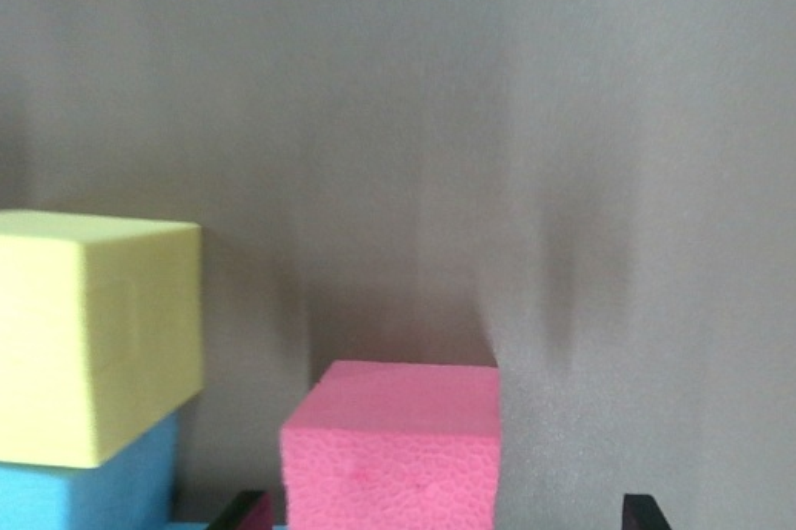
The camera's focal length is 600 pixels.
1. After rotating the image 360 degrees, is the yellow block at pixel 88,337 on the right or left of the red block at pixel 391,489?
Left
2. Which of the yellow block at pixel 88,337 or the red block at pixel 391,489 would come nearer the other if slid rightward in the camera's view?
The yellow block
